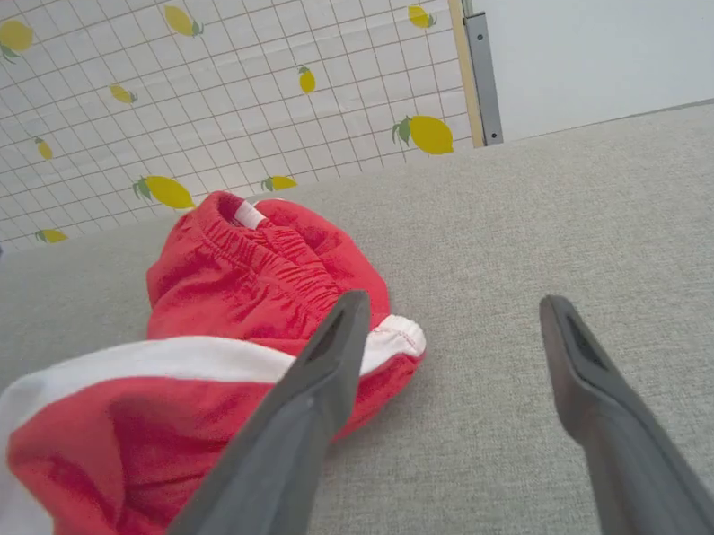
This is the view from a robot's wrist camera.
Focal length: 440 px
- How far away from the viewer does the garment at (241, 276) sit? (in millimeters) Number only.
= 241
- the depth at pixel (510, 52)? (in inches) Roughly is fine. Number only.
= 37
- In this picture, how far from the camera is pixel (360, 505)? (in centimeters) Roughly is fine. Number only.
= 17
